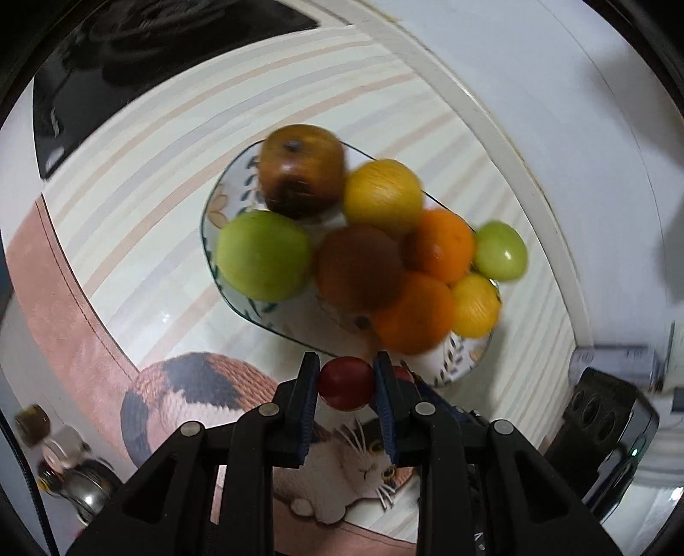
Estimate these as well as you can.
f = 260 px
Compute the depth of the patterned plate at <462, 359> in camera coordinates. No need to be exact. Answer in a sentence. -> The camera sees the patterned plate at <462, 359> at a depth of 226 millimetres.
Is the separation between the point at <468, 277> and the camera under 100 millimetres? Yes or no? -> no
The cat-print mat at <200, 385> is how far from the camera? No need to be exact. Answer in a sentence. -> The range from the camera to the cat-print mat at <200, 385> is 166 millimetres.
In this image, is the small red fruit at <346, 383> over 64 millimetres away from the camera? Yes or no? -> yes
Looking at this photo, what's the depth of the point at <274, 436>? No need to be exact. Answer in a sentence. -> The distance between the lens and the point at <274, 436> is 69 millimetres.
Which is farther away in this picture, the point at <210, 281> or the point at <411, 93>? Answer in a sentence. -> Of the point at <210, 281> and the point at <411, 93>, the camera is farther from the point at <411, 93>.
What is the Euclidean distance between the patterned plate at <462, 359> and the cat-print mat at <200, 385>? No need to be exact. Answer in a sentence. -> The distance of the patterned plate at <462, 359> from the cat-print mat at <200, 385> is about 228 millimetres.
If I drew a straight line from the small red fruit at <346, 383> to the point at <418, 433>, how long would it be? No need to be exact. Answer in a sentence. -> The point at <418, 433> lies at a distance from the small red fruit at <346, 383> of about 44 millimetres.
